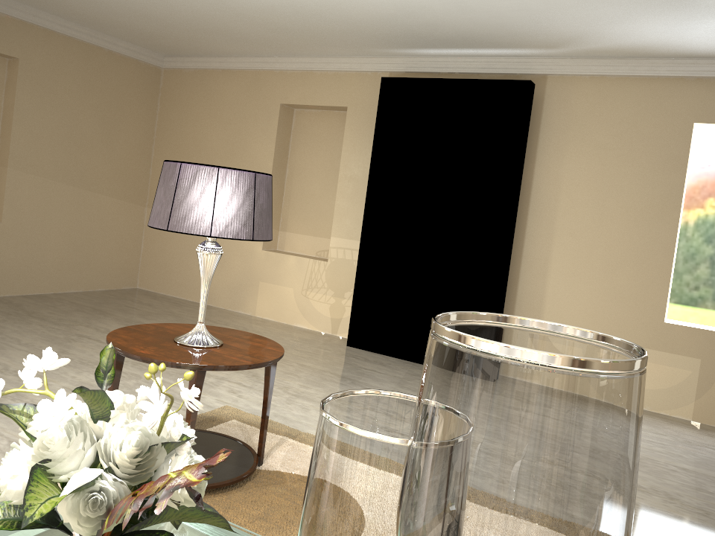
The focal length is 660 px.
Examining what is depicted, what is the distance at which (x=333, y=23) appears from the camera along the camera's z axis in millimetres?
4543

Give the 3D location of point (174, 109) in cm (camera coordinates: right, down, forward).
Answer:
(-182, -157, 645)

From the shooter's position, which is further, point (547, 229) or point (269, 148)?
point (269, 148)

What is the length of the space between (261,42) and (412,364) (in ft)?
9.49

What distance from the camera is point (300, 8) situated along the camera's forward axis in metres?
4.28

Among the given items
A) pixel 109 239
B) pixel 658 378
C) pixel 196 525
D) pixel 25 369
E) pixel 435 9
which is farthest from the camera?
pixel 109 239

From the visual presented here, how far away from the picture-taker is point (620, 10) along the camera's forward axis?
3576 millimetres

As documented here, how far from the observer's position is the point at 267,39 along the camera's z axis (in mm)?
5240

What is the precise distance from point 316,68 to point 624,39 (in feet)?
8.45

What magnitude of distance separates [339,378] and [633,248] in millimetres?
2189

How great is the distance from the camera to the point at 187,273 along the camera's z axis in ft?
21.0

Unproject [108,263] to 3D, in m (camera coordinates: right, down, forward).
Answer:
(-2.41, -0.05, 6.34)

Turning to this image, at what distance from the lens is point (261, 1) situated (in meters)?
4.24

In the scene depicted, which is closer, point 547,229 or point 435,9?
point 435,9

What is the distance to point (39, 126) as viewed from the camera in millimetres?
5450

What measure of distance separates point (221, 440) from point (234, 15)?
3.15 metres

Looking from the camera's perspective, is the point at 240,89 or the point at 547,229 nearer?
the point at 547,229

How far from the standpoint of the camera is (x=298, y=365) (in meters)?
4.48

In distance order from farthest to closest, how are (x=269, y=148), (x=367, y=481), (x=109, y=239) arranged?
(x=109, y=239)
(x=269, y=148)
(x=367, y=481)

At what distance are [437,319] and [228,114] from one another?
18.8ft

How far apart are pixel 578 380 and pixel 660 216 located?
4.25 metres

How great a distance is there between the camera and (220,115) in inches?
243

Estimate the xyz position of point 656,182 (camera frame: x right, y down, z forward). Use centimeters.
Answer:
(202, -58, 445)
